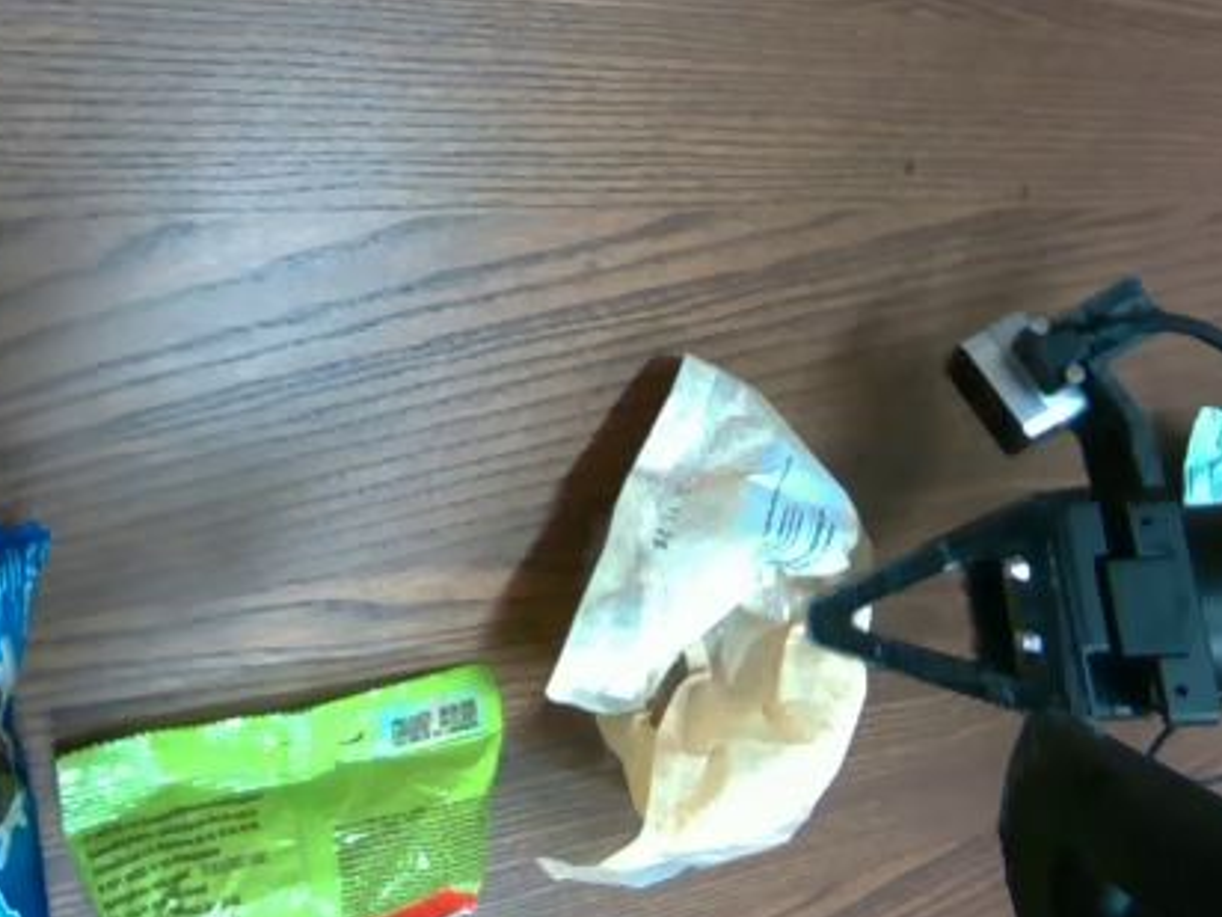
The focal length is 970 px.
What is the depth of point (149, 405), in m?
0.297
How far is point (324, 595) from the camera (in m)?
0.321
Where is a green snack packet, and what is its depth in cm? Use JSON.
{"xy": [277, 832], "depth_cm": 30.2}
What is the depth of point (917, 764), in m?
0.422
